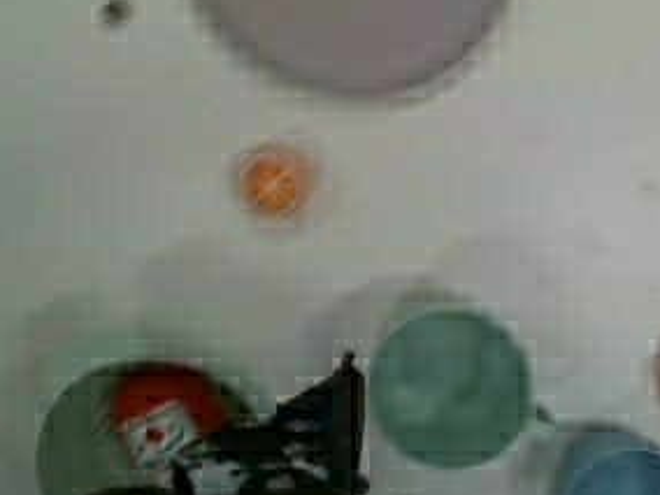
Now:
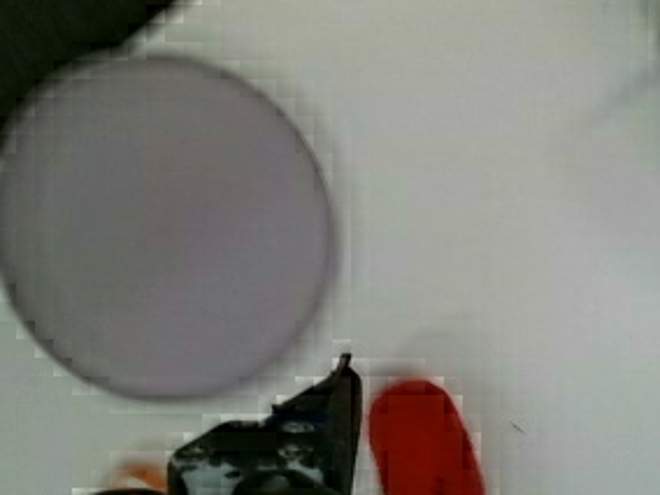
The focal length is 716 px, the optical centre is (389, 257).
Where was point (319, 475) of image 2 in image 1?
on the gripper
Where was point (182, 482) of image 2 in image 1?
on the gripper
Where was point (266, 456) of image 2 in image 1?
on the gripper
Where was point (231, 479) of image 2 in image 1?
on the gripper
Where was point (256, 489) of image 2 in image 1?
on the gripper
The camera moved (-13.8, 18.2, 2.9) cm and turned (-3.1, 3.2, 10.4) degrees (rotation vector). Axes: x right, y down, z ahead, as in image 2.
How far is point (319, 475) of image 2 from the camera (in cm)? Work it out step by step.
Match in image 1: it moves with the camera, so can't triangulate
Estimated depth ≈ 10.9 cm
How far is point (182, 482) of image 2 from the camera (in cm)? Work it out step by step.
Match in image 1: it moves with the camera, so can't triangulate
Estimated depth ≈ 11.0 cm
